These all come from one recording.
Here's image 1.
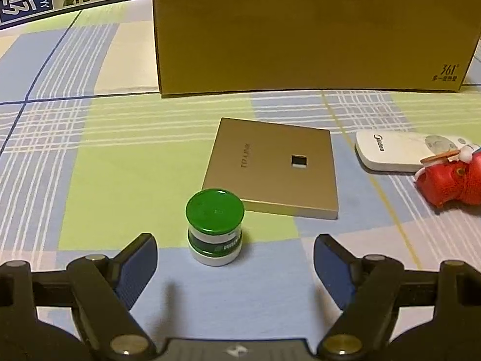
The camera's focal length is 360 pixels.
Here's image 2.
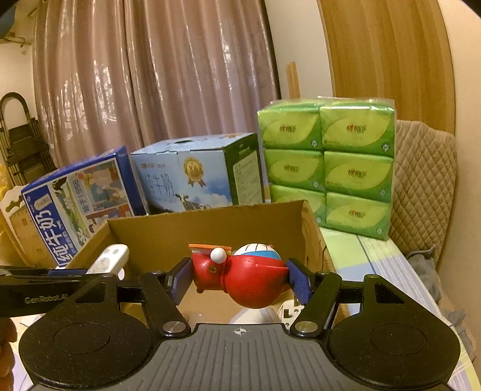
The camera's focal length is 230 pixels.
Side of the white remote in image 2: left.
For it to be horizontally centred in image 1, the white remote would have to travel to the left.
